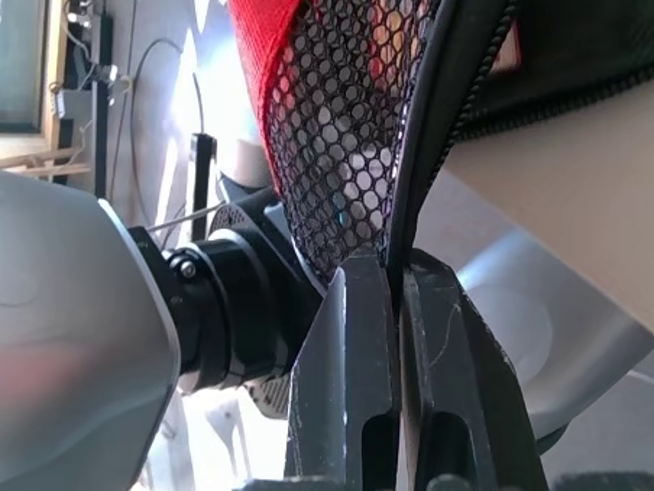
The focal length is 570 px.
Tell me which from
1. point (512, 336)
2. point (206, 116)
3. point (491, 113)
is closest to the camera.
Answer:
point (491, 113)

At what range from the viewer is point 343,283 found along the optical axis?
10.6 centimetres

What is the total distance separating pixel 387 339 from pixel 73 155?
9.214ft

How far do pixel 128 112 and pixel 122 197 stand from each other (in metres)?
0.385

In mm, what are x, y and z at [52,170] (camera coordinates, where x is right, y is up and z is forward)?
(-1200, 331, 2507)

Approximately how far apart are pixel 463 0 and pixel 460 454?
2.92 inches

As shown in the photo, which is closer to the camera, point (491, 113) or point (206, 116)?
point (491, 113)

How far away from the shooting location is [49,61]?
8.291 ft

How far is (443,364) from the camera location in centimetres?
8.6

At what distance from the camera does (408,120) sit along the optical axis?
0.107 m

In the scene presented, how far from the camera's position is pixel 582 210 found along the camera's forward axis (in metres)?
0.126

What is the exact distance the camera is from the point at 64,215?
0.241 metres

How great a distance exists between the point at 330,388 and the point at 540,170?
80 millimetres

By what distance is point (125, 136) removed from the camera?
8.234ft

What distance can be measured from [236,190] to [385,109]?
0.933 feet

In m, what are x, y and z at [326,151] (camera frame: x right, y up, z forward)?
(0.000, 0.022, 0.133)

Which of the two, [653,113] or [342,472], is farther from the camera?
[653,113]

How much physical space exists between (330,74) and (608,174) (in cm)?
6.5

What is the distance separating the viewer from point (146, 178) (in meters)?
2.370

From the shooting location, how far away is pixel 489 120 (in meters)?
0.139

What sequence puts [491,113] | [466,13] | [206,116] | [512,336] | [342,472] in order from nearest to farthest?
[342,472], [466,13], [491,113], [512,336], [206,116]

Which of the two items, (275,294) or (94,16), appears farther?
(94,16)

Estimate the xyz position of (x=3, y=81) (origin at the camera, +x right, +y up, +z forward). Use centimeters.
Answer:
(-147.3, 74.6, 259.8)
